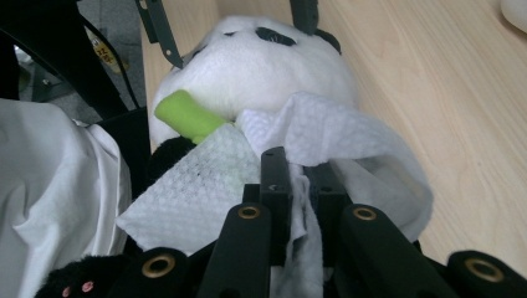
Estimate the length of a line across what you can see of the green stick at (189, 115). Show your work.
Real size ≈ 1.5 cm
Opposite edges: (178, 132), (198, 104)
Apparent size = √((198 − 178)² + (132 − 104)²) = 34 px
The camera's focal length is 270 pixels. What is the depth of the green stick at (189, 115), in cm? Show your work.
Depth = focal length × real size / apparent size = 270 × 1.5 / 34 = 11.9 cm
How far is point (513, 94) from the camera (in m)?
0.226
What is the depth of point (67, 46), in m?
0.398
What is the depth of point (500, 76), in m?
0.234
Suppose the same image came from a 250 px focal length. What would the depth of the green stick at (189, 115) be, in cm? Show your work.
Depth = focal length × real size / apparent size = 250 × 1.5 / 34 = 11.0 cm
